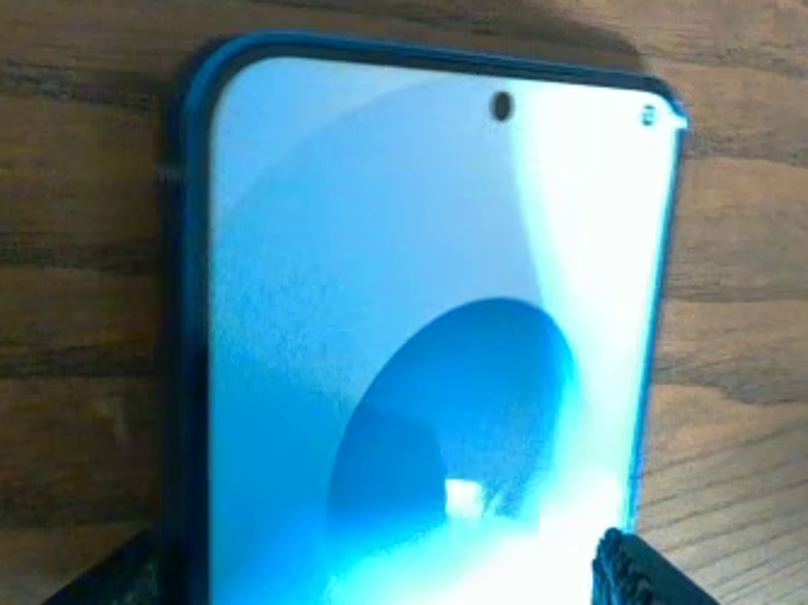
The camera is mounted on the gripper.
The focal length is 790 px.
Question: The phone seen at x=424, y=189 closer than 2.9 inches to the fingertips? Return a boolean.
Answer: true

